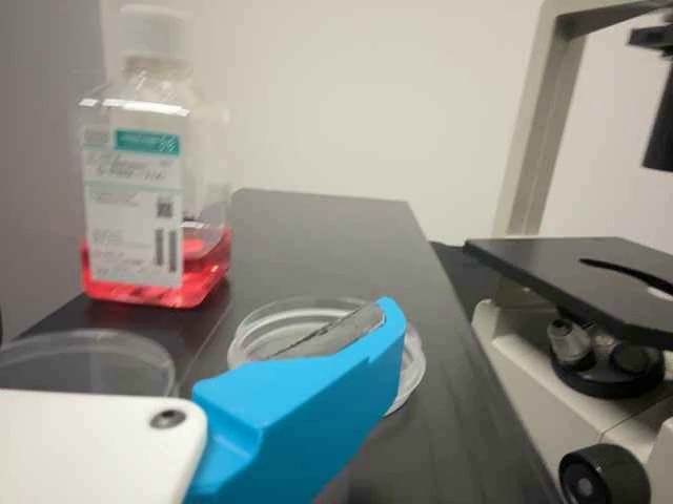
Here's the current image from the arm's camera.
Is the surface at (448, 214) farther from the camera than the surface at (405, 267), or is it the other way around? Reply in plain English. The surface at (448, 214), I'd say.
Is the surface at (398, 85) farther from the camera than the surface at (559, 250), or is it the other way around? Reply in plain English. The surface at (398, 85), I'd say.
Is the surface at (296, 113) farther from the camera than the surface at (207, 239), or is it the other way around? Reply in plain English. The surface at (296, 113), I'd say.
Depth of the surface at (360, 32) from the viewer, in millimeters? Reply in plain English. About 1052 millimeters.
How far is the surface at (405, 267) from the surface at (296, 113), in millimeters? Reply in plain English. That's roughly 823 millimeters.
